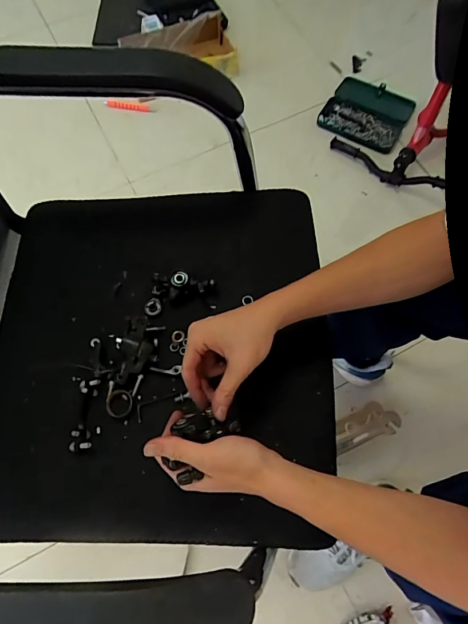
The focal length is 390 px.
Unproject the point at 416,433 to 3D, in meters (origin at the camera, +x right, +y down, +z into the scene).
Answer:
(0.416, 0.276, 0.897)

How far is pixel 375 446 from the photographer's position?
2.927 feet

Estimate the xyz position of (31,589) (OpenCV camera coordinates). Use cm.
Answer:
(-12.8, 17.5, 24.7)

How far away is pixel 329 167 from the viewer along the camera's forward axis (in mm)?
1153

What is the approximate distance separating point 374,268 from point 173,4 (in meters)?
1.41

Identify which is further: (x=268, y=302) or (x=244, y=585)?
(x=268, y=302)

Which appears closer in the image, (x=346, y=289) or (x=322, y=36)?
(x=346, y=289)

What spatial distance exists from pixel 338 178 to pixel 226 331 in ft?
2.94

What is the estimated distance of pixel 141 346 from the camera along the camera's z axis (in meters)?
0.49

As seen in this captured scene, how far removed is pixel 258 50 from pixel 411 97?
1.713ft

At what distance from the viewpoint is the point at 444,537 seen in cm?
31.8

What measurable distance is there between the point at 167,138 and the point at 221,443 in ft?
3.31

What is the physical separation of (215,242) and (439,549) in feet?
1.41

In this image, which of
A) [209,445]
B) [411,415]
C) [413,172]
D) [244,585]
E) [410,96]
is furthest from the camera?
[410,96]

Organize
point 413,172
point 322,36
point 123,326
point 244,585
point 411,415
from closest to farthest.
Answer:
1. point 244,585
2. point 123,326
3. point 411,415
4. point 413,172
5. point 322,36

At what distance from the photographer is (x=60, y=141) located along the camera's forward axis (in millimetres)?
1071

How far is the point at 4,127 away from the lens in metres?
0.99

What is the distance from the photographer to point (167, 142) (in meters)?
1.15

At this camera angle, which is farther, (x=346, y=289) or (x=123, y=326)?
(x=123, y=326)

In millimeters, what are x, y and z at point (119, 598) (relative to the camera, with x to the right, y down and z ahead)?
(-71, 177, 243)

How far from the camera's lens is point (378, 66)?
1.28 m

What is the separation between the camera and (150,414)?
18.79 inches

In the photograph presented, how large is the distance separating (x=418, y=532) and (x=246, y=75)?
135.1 centimetres
